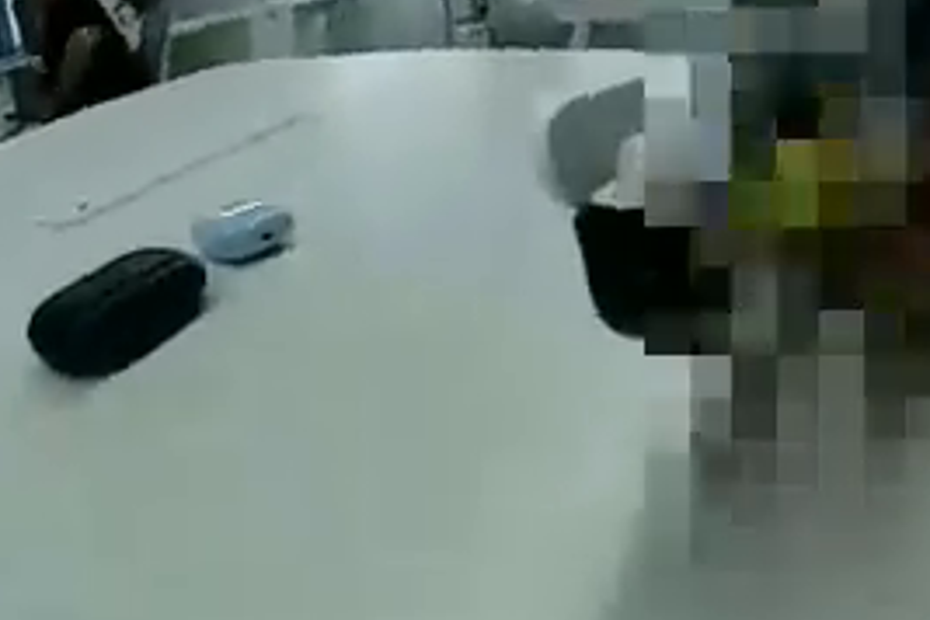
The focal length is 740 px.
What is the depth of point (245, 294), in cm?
35.5
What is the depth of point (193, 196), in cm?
52.1
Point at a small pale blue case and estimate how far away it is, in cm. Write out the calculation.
Pixel: (252, 231)
Opposite edges: (193, 233), (290, 233)
Apparent size = 290 − 193 = 97 px
Actual size ≈ 5.4 cm
Distance = focal length × actual size / apparent size = 740 × 5.4 / 97 = 41.2 cm
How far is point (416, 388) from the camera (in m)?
0.262
